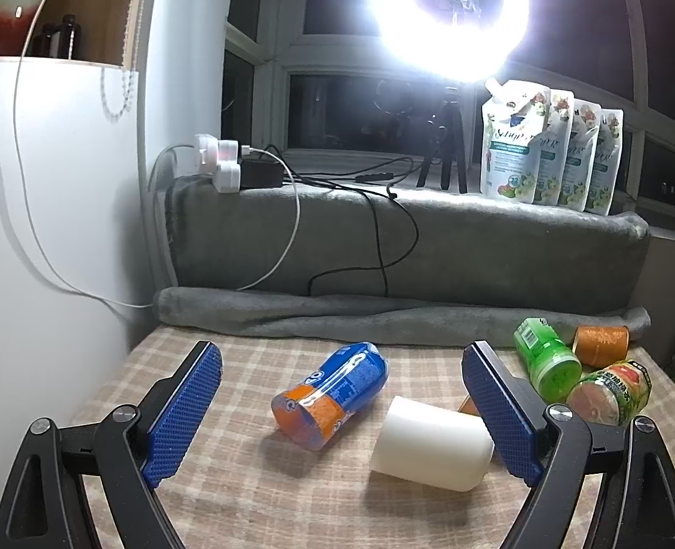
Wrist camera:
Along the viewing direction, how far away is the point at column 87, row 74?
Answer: 273 mm.
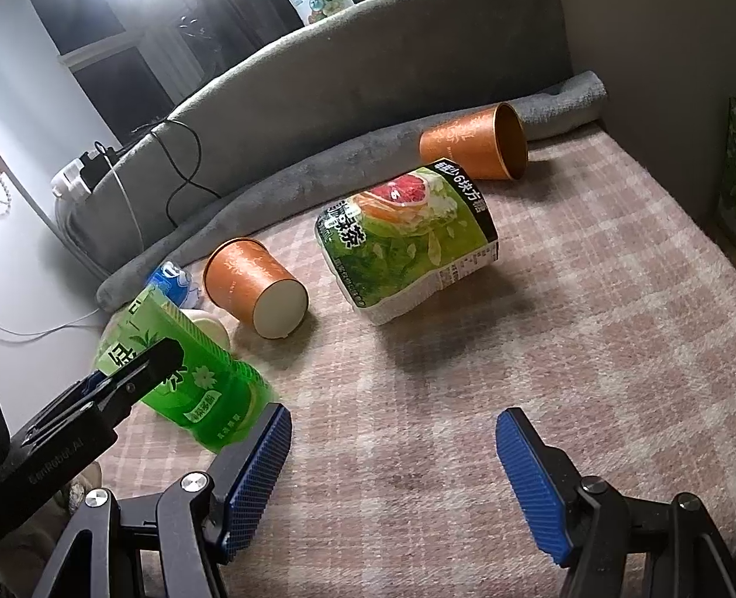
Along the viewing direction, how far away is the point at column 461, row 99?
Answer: 353 mm.
